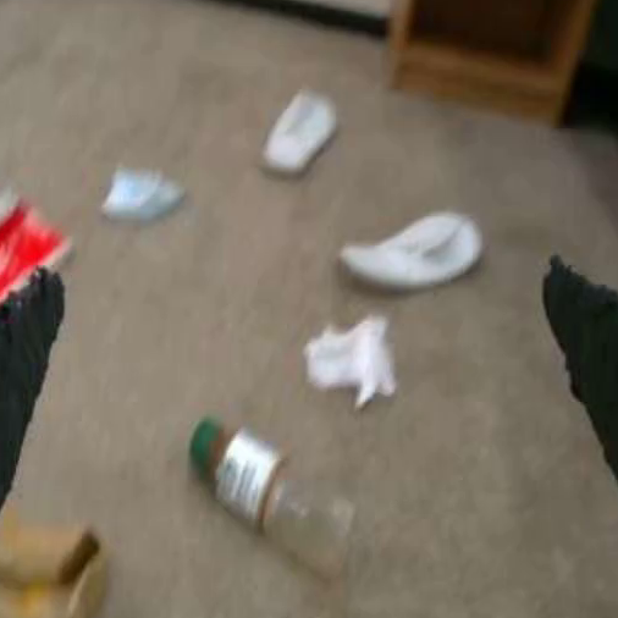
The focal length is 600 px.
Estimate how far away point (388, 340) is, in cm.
78.2
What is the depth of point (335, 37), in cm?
160.0
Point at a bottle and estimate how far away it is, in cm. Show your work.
Position in the image: (270, 489)
Endpoints: (192, 437), (346, 550)
Apparent size = √((346 − 192)² + (550 − 437)²) = 191 px
Physical size ≈ 16.6 cm
Depth = focal length × physical size ÷ apparent size = 600 × 16.6 ÷ 191 = 52.1 cm
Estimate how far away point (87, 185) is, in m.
0.945
